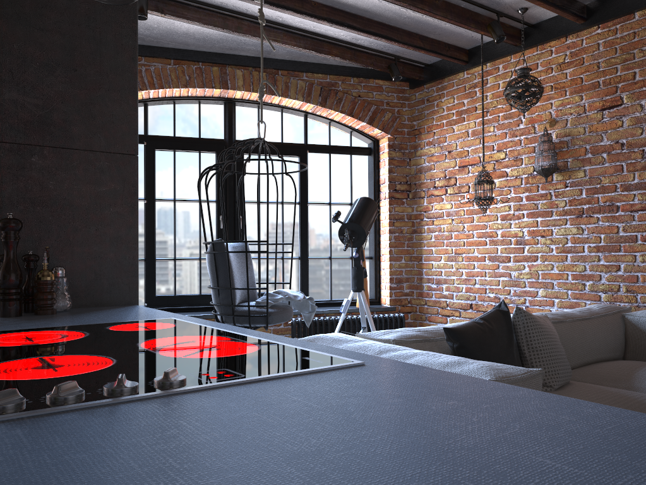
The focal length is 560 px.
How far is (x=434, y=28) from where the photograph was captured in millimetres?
4301

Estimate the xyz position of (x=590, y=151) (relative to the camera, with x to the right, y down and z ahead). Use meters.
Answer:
(1.87, -0.64, 3.92)

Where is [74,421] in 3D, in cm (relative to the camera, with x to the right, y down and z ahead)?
(-24, 17, 54)

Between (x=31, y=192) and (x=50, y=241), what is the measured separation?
0.51 ft

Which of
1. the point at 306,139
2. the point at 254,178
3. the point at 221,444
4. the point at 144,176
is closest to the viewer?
the point at 221,444

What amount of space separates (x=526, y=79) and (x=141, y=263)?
130 feet

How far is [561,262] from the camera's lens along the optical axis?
4.09 metres

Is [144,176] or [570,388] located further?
[144,176]

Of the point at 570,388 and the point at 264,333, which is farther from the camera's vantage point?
the point at 570,388

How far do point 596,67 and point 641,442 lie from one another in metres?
4.02

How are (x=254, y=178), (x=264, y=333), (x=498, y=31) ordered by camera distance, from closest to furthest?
(x=264, y=333)
(x=498, y=31)
(x=254, y=178)

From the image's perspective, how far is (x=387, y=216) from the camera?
17.3 ft

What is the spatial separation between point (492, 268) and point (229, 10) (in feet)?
9.24

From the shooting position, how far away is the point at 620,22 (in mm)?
3751

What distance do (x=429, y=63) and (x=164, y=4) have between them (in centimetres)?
242

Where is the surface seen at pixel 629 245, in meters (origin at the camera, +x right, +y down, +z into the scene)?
(2.02, 0.02, 3.69)

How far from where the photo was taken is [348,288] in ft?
141

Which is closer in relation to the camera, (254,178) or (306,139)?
(306,139)

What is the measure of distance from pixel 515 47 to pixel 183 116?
131 ft

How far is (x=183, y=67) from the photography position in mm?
4663

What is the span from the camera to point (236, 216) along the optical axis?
5.08 meters

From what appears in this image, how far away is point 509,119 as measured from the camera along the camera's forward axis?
446 cm

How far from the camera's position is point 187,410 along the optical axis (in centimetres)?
58
